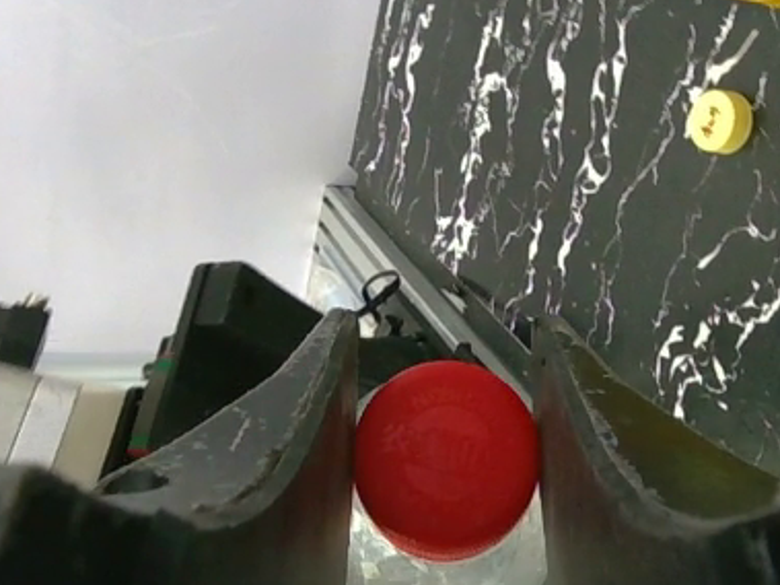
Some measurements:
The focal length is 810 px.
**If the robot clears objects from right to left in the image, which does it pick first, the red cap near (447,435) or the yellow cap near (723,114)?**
The yellow cap.

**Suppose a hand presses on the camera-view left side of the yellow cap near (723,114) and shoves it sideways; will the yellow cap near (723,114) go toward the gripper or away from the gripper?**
Away from the gripper.

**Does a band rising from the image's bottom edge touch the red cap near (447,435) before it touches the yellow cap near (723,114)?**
Yes.

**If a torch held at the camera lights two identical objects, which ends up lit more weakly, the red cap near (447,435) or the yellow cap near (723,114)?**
The yellow cap.

